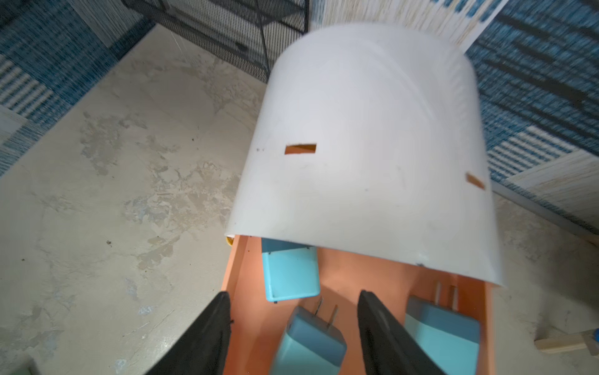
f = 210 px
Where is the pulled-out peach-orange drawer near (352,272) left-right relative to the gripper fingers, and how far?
right by 47 mm
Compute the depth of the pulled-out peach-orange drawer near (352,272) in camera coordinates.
~180 mm
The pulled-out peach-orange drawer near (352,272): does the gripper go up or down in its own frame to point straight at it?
down
